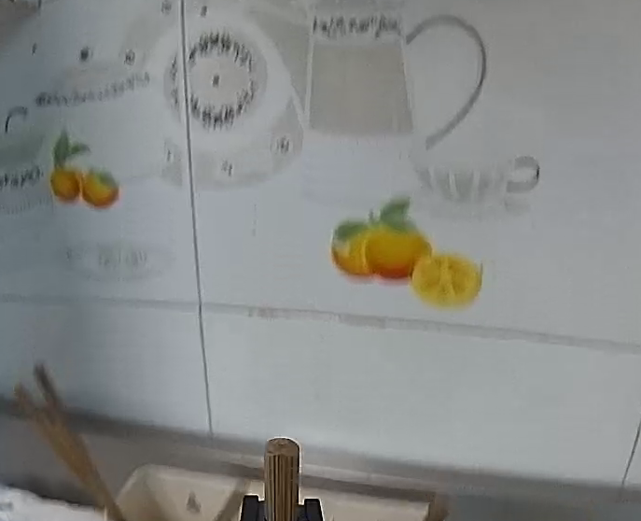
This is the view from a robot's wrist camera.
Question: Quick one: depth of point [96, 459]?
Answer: Maybe 449 mm.

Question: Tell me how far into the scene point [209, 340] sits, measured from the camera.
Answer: 425 mm.

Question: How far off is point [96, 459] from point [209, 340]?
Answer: About 157 mm, straight-line.

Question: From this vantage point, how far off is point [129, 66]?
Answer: The camera is 384 mm from point [129, 66].

